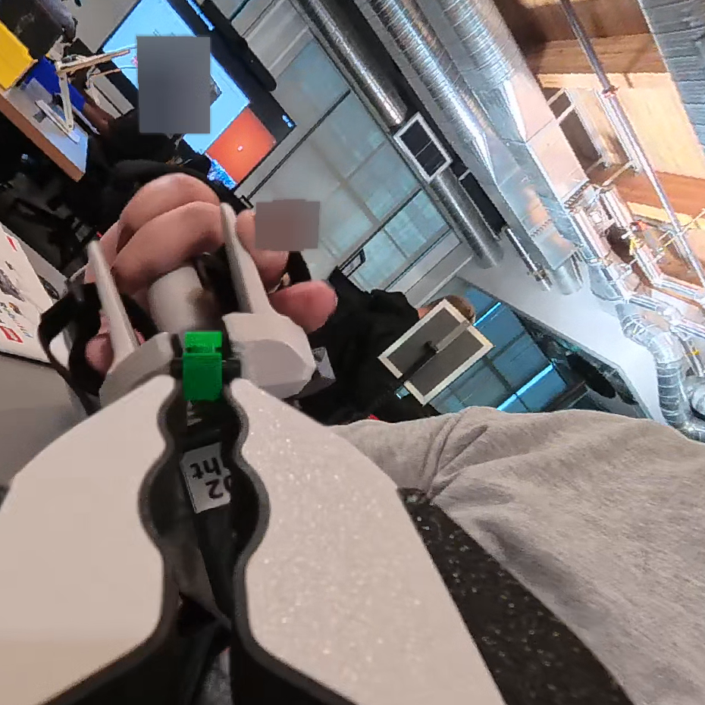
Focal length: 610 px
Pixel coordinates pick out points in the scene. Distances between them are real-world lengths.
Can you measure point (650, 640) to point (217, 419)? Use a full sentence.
Between point (650, 640) and point (217, 419), the distance is 18.0 centimeters.

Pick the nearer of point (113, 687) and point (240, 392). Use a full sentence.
Weighing point (113, 687) against point (240, 392) for camera distance, the nearer is point (113, 687).

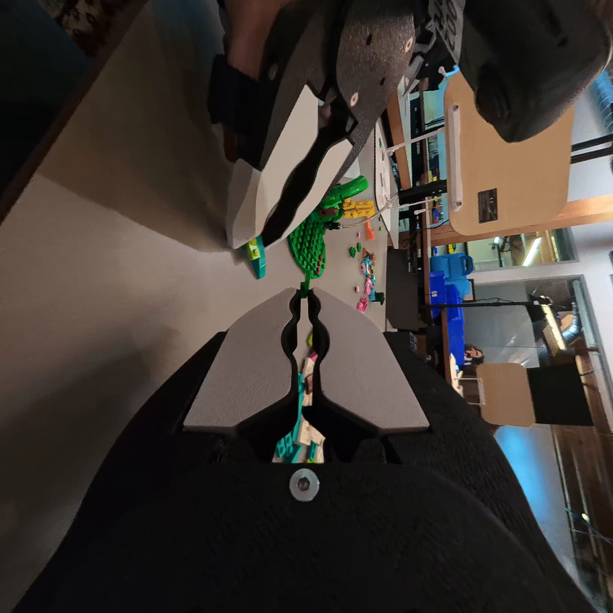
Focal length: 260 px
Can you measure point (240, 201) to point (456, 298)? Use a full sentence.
Between point (240, 201) and point (456, 298), the distance is 231.7 centimeters.

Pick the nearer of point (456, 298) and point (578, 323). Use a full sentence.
Weighing point (456, 298) against point (578, 323) for camera distance, the nearer is point (456, 298).

